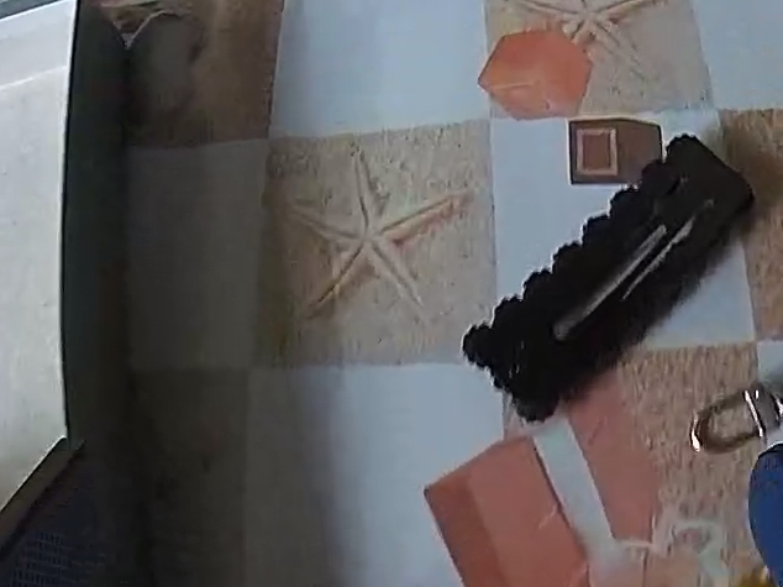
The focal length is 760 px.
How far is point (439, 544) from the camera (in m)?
0.162
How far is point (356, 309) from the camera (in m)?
0.187
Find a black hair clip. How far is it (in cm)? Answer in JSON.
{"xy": [610, 282], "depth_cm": 17.6}
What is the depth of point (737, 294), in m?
0.176
